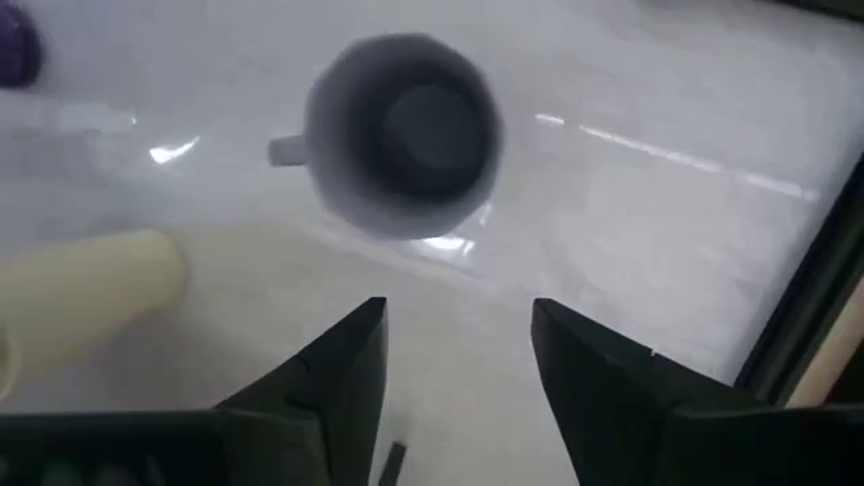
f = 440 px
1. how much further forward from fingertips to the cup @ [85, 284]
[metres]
0.127 metres
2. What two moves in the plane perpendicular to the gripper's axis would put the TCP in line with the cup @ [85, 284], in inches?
8.1 inches to the left and 2.1 inches down
